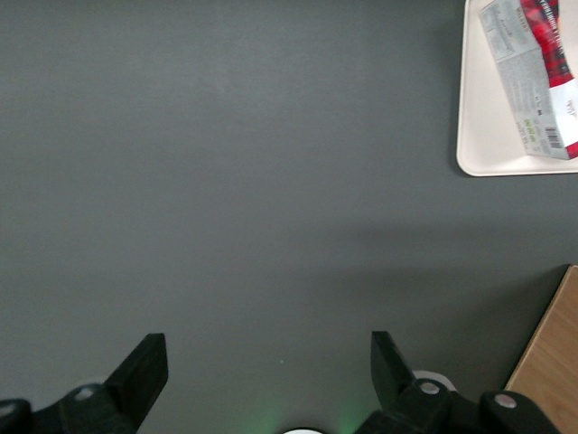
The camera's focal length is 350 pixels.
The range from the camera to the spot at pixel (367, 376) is 0.63 meters.
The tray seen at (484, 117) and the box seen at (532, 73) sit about 0.08 meters from each other.
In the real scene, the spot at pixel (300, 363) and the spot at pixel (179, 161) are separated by 0.41 meters, point to point.
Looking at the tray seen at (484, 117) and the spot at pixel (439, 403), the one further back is the tray seen at (484, 117).
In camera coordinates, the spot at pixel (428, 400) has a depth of 0.10 meters.
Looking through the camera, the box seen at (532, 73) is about 0.44 meters away.
